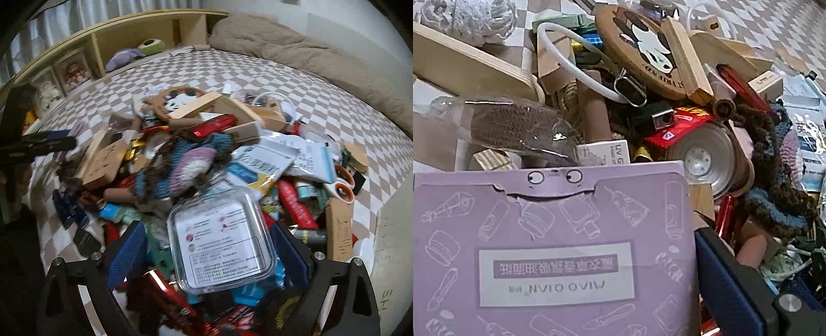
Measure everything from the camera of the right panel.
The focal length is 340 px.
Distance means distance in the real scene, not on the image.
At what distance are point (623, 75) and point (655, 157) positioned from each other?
56 mm

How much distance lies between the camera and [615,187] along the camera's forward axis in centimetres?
11.0

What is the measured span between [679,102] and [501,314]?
184 millimetres

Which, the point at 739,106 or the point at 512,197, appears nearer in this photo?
the point at 512,197

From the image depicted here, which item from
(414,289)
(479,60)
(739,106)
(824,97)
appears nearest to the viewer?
(414,289)

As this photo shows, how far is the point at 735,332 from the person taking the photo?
0.08 m

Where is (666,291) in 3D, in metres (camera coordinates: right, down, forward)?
(0.016, 0.039, 0.103)

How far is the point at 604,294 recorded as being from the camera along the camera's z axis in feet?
0.32

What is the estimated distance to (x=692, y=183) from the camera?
0.23 meters

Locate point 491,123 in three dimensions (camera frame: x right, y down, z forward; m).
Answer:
(-0.065, -0.022, 0.162)

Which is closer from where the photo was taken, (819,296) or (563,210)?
(563,210)

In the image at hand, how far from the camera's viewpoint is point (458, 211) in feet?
0.32

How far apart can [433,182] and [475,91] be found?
13.1 centimetres

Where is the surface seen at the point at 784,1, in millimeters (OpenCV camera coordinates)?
(466, -422, 754)

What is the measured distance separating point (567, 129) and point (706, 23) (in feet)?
0.85

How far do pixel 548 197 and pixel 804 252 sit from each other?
0.20 meters

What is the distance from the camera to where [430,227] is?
0.307ft

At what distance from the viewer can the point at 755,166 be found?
0.729 ft

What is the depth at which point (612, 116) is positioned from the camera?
210mm

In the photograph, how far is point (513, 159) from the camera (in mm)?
168

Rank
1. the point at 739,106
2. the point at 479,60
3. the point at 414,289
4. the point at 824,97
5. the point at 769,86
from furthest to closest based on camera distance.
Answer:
the point at 824,97 > the point at 769,86 > the point at 739,106 > the point at 479,60 > the point at 414,289

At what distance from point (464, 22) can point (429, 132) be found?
0.332ft

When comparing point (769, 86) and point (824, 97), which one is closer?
point (769, 86)
